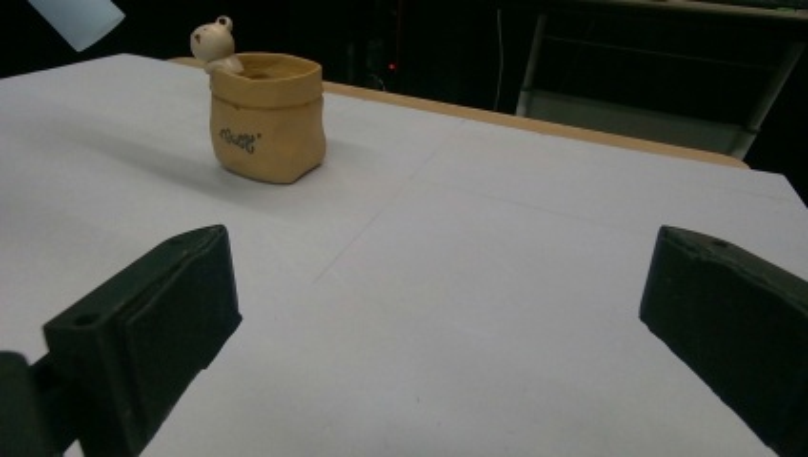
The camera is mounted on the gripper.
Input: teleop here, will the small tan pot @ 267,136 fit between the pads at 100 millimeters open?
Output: yes
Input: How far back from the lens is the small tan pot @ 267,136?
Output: Roughly 28.1 centimeters from the viewpoint.
